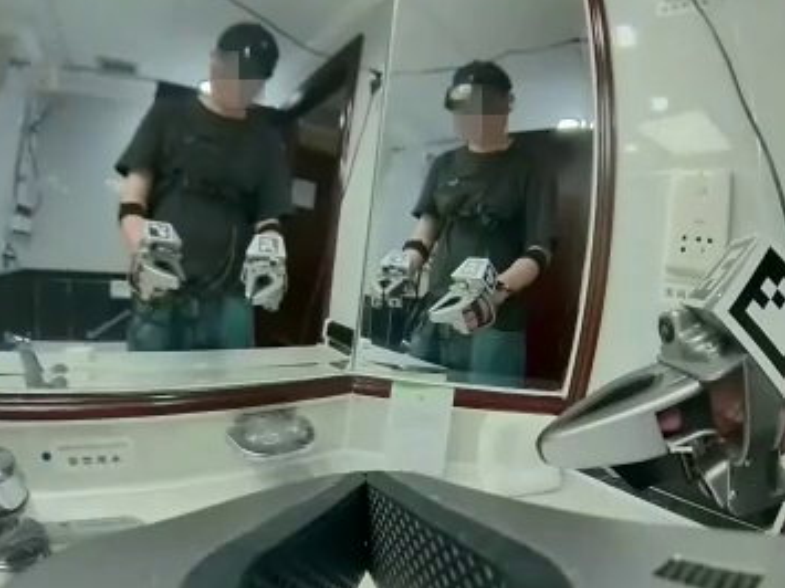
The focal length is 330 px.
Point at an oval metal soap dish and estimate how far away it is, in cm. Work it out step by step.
Location: (281, 434)
Endpoints: (231, 440), (312, 428)
Size in pixels = √((312 - 231)² + (440 - 428)²) = 82 px
Real size ≈ 10.4 cm
Depth = focal length × real size / size in pixels = 330 × 10.4 / 82 = 41.9 cm
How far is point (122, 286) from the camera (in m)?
2.047
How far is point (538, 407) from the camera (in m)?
0.476
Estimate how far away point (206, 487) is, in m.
0.385
